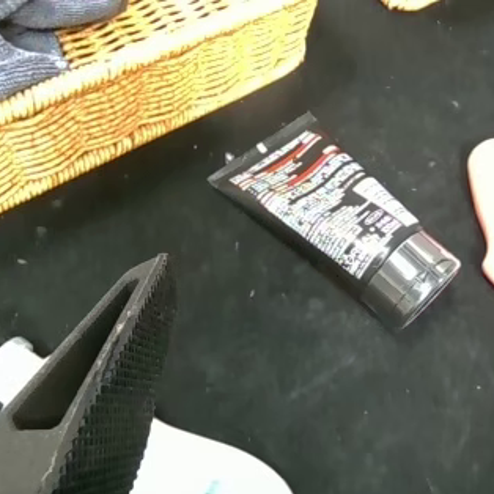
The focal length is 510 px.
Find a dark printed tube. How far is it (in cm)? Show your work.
Position in the image: (298, 183)
Opposite edges: (305, 255), (377, 182)
Span in the image = sqrt((377 - 305)^2 + (255 - 182)^2) = 103 px
True span ≈ 5.2 cm
Distance = focal length * true span / span in the image = 510 * 5.2 / 103 = 25.7 cm
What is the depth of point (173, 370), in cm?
23.7
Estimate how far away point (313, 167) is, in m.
0.268
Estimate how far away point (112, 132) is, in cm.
24.3
